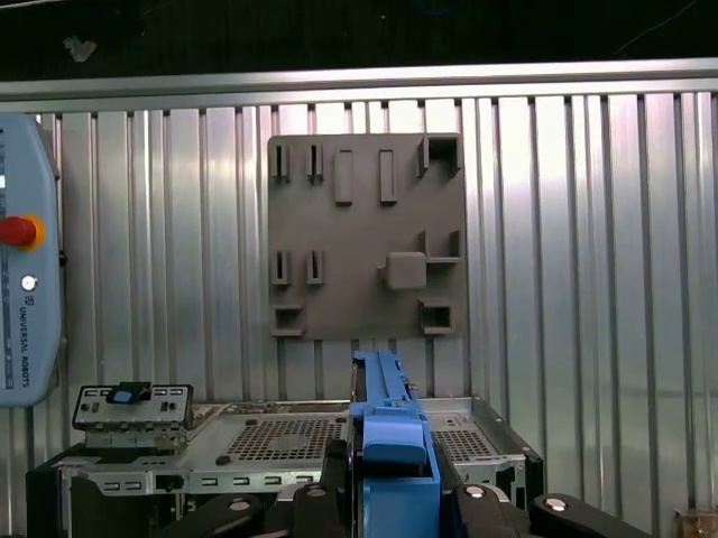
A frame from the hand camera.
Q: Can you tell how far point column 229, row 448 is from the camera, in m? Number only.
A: 0.34
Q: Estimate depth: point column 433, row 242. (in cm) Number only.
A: 47
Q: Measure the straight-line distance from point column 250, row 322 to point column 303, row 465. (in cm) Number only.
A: 20
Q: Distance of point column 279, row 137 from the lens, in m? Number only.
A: 0.47
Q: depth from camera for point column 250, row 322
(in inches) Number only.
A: 19
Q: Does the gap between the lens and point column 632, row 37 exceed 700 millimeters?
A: yes
